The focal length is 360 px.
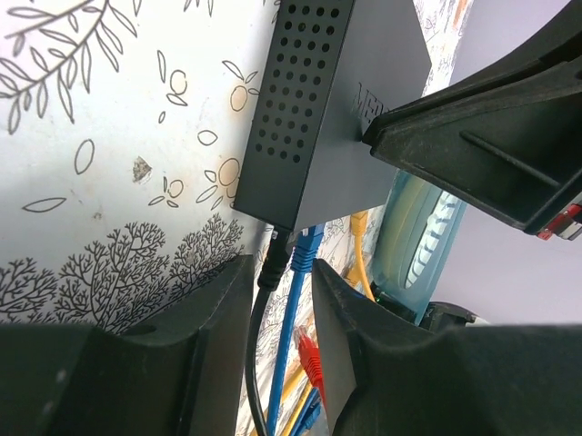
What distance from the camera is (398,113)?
5.73 inches

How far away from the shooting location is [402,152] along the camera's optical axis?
0.145m

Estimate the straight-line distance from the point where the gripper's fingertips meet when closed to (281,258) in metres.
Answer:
0.003

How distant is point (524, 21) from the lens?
0.507 m

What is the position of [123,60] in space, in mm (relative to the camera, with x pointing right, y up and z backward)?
(-34, 34, -74)

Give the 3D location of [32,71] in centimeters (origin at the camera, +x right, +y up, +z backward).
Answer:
(-4.3, 2.6, -6.1)

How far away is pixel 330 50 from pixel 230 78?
32 millimetres

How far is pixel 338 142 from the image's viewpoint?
0.132m

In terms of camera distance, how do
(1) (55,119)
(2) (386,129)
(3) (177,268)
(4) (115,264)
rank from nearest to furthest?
1. (1) (55,119)
2. (4) (115,264)
3. (3) (177,268)
4. (2) (386,129)

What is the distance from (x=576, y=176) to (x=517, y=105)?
0.041 meters

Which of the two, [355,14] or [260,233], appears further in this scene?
[260,233]

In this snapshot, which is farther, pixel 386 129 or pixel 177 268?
pixel 386 129

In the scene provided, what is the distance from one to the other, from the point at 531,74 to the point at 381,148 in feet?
0.239

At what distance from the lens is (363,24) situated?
0.382 feet

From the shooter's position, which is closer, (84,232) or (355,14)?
(84,232)

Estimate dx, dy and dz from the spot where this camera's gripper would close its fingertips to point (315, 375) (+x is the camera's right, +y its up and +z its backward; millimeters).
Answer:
(21, -80, -76)

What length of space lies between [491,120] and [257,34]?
3.81 inches

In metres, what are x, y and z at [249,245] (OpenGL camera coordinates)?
(-0.014, -0.010, -0.152)

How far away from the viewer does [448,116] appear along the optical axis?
0.452 ft

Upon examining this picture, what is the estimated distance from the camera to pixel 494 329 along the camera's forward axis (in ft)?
0.110

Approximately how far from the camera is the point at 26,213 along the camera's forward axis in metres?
0.068

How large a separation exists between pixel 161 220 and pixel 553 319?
82.5cm

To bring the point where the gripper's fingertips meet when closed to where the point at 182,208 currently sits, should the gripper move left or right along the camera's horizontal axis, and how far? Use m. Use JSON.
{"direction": "left", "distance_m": 0.029}

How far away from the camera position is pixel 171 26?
82 millimetres

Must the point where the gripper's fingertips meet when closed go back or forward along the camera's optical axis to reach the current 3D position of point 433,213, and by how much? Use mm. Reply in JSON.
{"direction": "forward", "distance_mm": 249}

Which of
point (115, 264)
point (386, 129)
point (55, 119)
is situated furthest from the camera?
point (386, 129)

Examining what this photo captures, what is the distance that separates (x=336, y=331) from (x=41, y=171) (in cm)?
6.8
